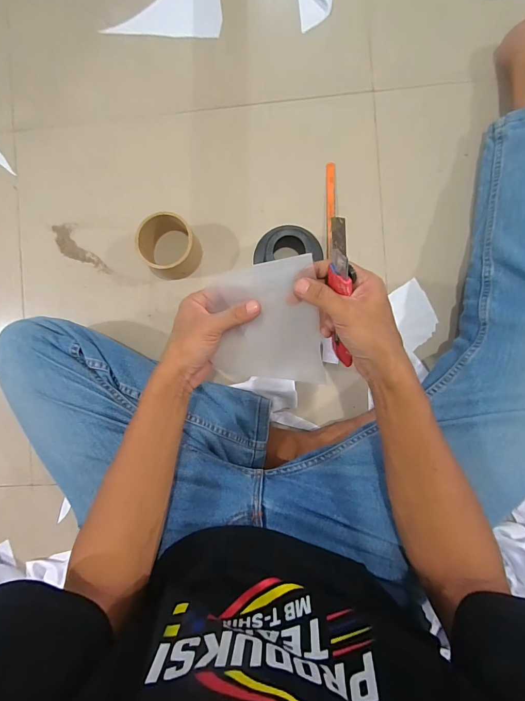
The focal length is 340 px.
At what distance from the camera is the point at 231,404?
19.95 inches

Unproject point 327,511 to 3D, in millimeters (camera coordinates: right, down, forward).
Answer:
(78, 192, 414)

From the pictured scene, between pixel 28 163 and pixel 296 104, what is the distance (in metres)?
0.465

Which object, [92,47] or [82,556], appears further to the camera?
[92,47]

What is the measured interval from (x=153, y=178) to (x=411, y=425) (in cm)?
53.8

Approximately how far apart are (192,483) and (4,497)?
1.293 ft

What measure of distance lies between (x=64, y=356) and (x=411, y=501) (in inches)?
17.55

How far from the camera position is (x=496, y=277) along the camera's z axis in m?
0.458

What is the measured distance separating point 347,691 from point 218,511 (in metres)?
0.198

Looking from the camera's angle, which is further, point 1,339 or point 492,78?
point 492,78

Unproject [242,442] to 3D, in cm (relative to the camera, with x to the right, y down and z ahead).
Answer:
(-2.9, 13.2, 49.5)

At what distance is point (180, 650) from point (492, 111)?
0.780 metres

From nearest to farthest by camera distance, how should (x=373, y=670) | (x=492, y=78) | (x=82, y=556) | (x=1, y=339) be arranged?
(x=373, y=670), (x=82, y=556), (x=1, y=339), (x=492, y=78)

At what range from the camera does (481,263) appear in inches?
18.86

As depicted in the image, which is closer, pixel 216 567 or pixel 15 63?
pixel 216 567

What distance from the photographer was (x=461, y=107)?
21.00 inches

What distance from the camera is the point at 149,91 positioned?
1.851 ft

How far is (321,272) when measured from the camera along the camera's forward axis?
1.191 feet

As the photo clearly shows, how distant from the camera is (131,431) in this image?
0.366m

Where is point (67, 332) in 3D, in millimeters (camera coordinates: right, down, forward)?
(-268, -25, 461)

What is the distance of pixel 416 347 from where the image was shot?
0.532 meters

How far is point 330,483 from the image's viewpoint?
42.6 cm

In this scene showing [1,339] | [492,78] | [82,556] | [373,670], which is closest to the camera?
[373,670]
